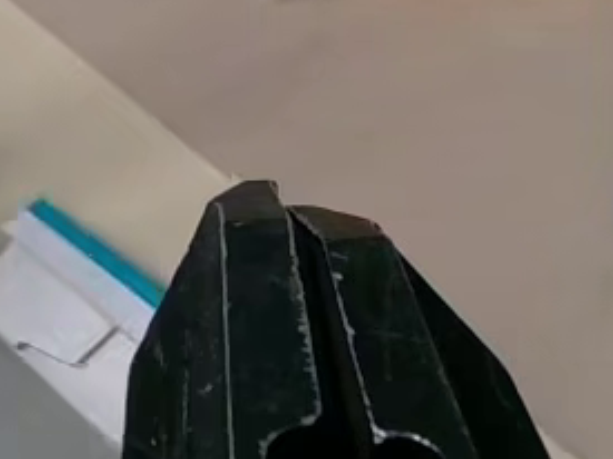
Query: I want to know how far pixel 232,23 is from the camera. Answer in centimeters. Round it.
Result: Around 37 centimeters.
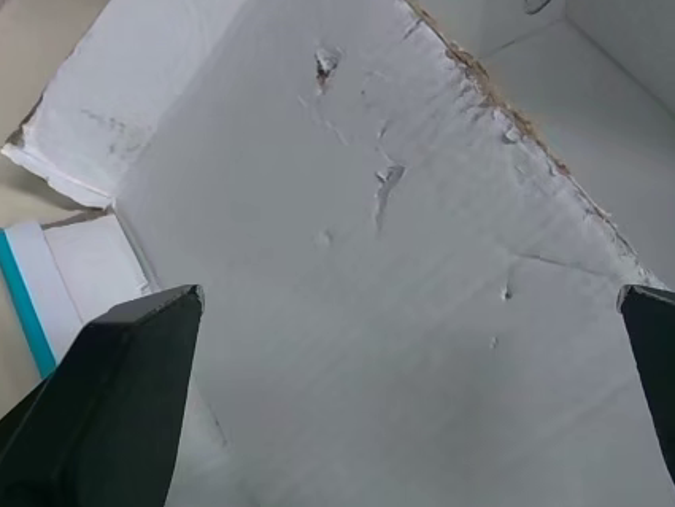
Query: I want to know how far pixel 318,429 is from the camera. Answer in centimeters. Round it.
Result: Around 17 centimeters.
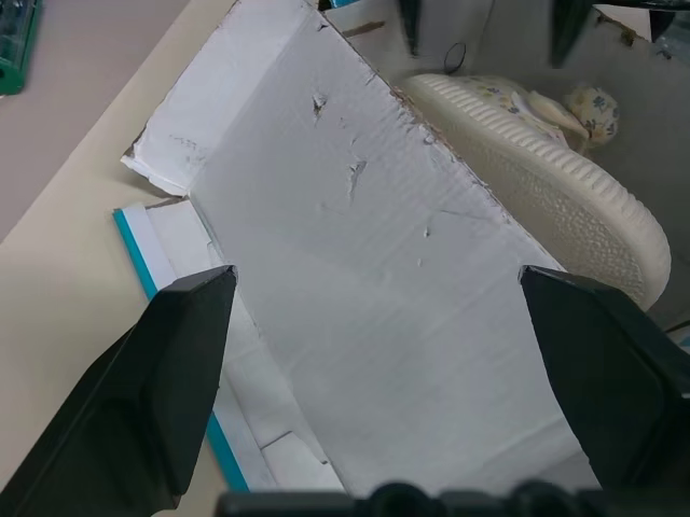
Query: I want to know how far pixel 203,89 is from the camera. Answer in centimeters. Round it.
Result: Around 21 centimeters.
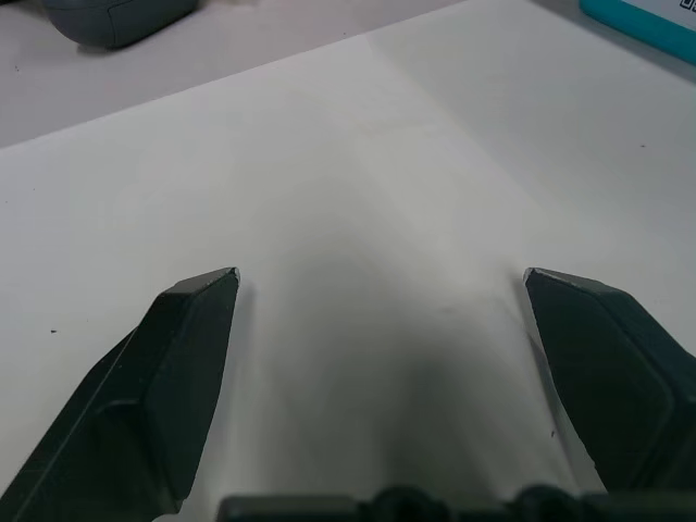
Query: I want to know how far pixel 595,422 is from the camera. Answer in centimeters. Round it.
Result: Around 7 centimeters.
